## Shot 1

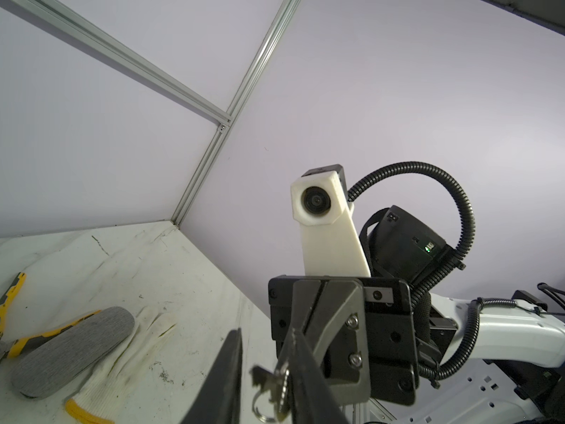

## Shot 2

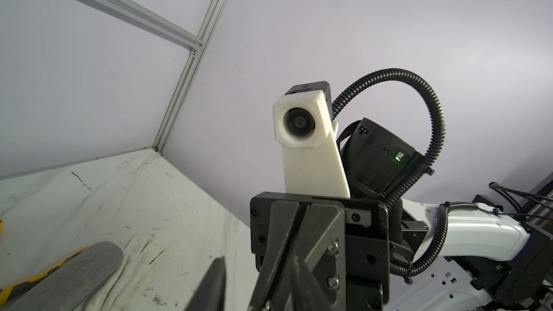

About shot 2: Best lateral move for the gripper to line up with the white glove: left.
